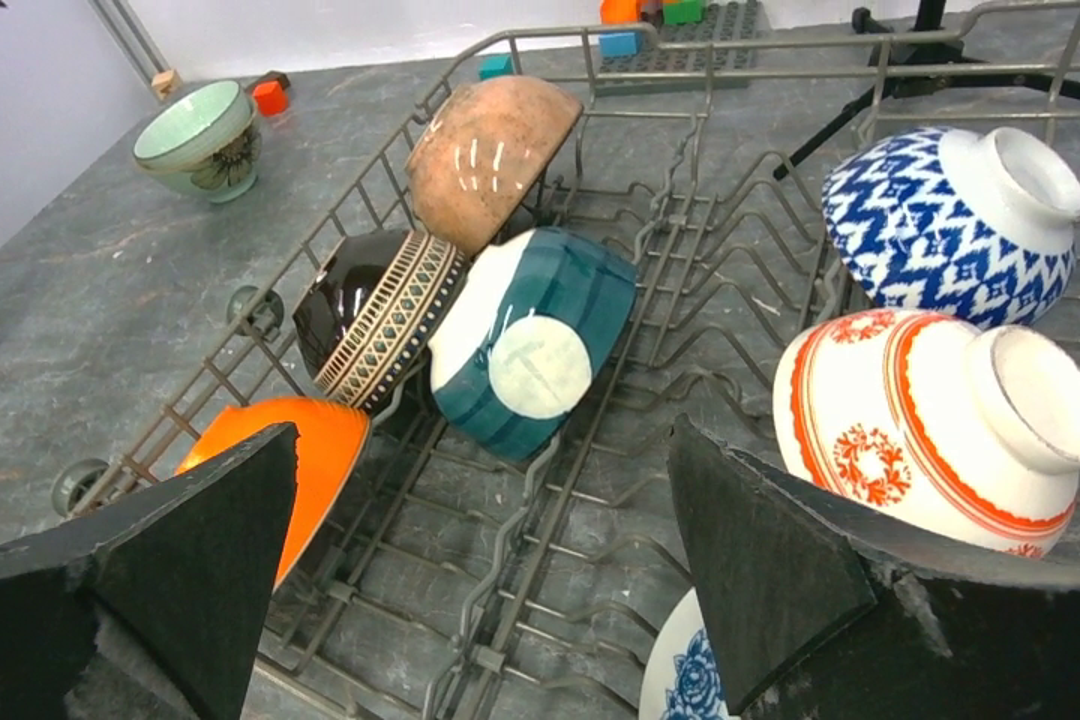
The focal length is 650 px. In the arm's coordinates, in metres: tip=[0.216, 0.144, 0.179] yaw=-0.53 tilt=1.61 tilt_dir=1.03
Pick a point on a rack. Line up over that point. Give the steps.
Rack: at (485, 585)
Spot straight below the gripper: (588, 653)
Gap right in the picture ≈ -0.039 m
Gap up in the picture ≈ 0.028 m
Picture right, in the arm's axes = (cos(yaw), sin(yaw)) = (cos(-0.53), sin(-0.53)) = (0.863, -0.506)
Picture up, in the arm's axes = (-sin(yaw), cos(yaw)) = (0.506, 0.863)
Move = gap right × picture right + gap up × picture up = -0.039 × (0.863, -0.506) + 0.028 × (0.506, 0.863) = (-0.019, 0.044) m
Target = tip + move = (0.216, 0.144) + (-0.019, 0.044) = (0.197, 0.188) m
Length of the move = √((-0.019)² + 0.044²) = 0.048 m
Lined up before the move (within 0.02 m)? 0.048 ≥ 0.02, so no
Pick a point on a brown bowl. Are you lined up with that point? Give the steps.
Brown bowl: at (503, 123)
Spot straight below the gripper: (588, 653)
Gap right in the picture ≈ -0.004 m
Gap up in the picture ≈ 0.242 m
Picture right, in the arm's axes = (cos(yaw), sin(yaw)) = (cos(-0.53), sin(-0.53)) = (0.863, -0.506)
Picture up, in the arm's axes = (-sin(yaw), cos(yaw)) = (0.506, 0.863)
Move = gap right × picture right + gap up × picture up = -0.004 × (0.863, -0.506) + 0.242 × (0.506, 0.863) = (0.119, 0.211) m
Target = tip + move = (0.216, 0.144) + (0.119, 0.211) = (0.335, 0.355) m
Length of the move = √(0.119² + 0.211²) = 0.242 m
Lined up (within 0.02 m)? 0.242 ≥ 0.02, so no
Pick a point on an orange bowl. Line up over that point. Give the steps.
Orange bowl: at (330, 423)
Spot straight below the gripper: (588, 653)
Gap right in the picture ≈ -0.094 m
Gap up in the picture ≈ 0.084 m
Picture right, in the arm's axes = (cos(yaw), sin(yaw)) = (cos(-0.53), sin(-0.53)) = (0.863, -0.506)
Picture up, in the arm's axes = (-sin(yaw), cos(yaw)) = (0.506, 0.863)
Move = gap right × picture right + gap up × picture up = -0.094 × (0.863, -0.506) + 0.084 × (0.506, 0.863) = (-0.039, 0.120) m
Target = tip + move = (0.216, 0.144) + (-0.039, 0.120) = (0.177, 0.264) m
Length of the move = √((-0.039)² + 0.120²) = 0.126 m
Lined up before the move (within 0.02 m)? 0.126 ≥ 0.02, so no
